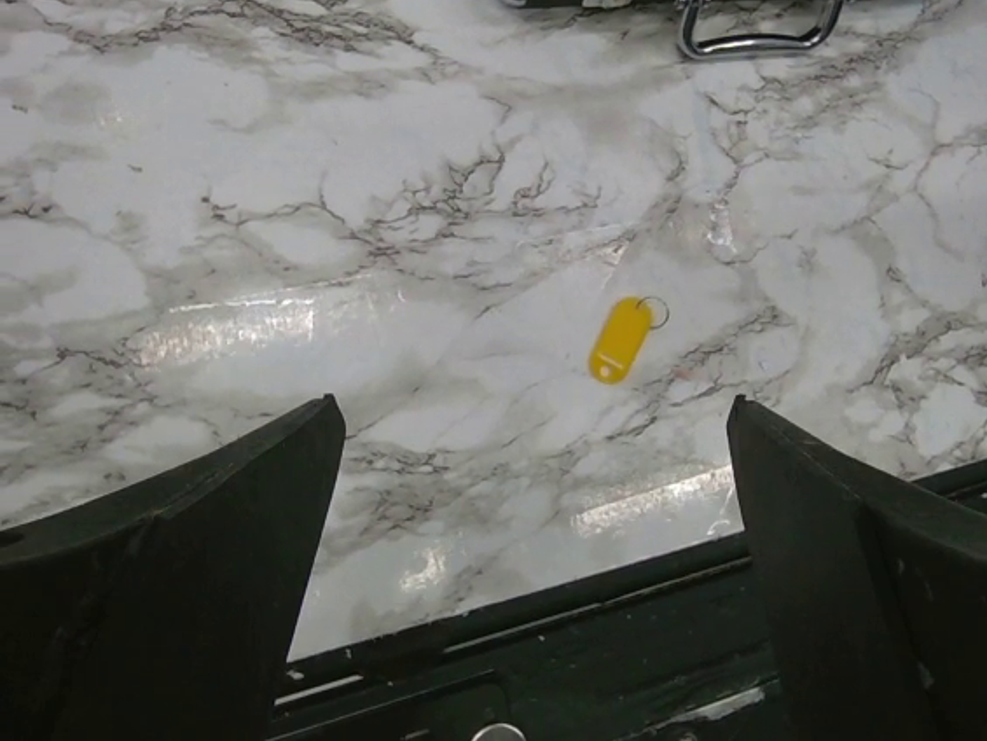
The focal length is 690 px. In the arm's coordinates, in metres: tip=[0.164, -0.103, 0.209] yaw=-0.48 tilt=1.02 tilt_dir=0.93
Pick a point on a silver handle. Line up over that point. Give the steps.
Silver handle: pixel (755, 41)
Where the gripper would land: (453, 420)
Offset right in the picture ≈ 0.170 m
Offset up in the picture ≈ 0.218 m
Picture right, in the arm's axes = (cos(yaw), sin(yaw)) = (cos(-0.48), sin(-0.48)) = (0.887, -0.462)
Picture up, in the arm's axes = (-sin(yaw), cos(yaw)) = (0.462, 0.887)
Move = offset right × picture right + offset up × picture up = 0.170 × (0.887, -0.462) + 0.218 × (0.462, 0.887) = (0.252, 0.115) m
Target = tip + move = (0.164, -0.103) + (0.252, 0.115) = (0.416, 0.012) m
Length of the move = √(0.252² + 0.115²) = 0.277 m
Lined up already (within 0.02 m)? 0.277 ≥ 0.02, so no
